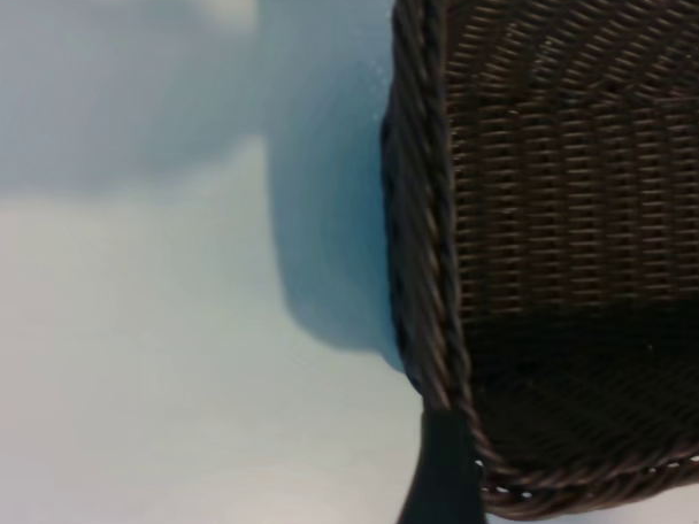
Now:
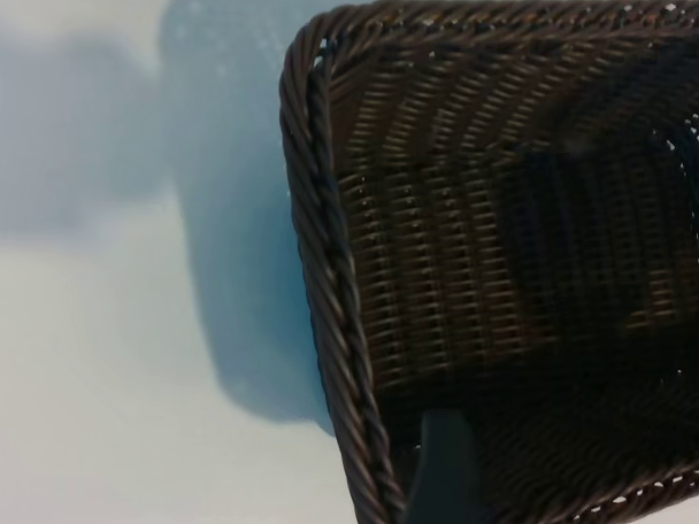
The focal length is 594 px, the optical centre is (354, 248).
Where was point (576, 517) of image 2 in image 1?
[652, 470]
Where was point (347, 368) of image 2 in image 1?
[436, 288]
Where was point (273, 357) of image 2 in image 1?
[345, 282]
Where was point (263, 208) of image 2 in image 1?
[349, 129]
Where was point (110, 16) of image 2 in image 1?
out of view
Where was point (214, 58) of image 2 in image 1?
out of view
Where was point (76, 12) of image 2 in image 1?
out of view
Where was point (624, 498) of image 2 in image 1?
out of view
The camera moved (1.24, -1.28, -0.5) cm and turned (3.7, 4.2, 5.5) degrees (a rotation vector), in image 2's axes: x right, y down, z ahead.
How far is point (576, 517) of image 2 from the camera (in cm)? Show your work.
Match in image 1: (652, 470)
Lens distortion: small
Without the rotation = (652, 470) rotated by (-3.7, -4.2, -5.5) degrees = (627, 479)
Disparity in x = 627 − 576 = 51 px
Pixels from centre = 627 − 354 = 273 px
Depth = (focal length × move right − pixels from centre × move ahead) / disparity = (594 × 1.24 − 273 × (-0.5)) / 51 = (736.56 − (-136.5)) / 51 = 873.06 / 51 = 17.1 cm
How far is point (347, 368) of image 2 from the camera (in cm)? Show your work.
Match in image 1: (436, 288)
Lens distortion: small
Without the rotation = (436, 288) rotated by (-3.7, -4.2, -5.5) degrees = (398, 320)
Disparity in x = 398 − 347 = 51 px
Pixels from centre = 398 − 354 = 44 px
Depth = (focal length × move right − pixels from centre × move ahead) / disparity = (594 × 1.24 − 44 × (-0.5)) / 51 = (736.56 − (-22)) / 51 = 758.56 / 51 = 14.9 cm
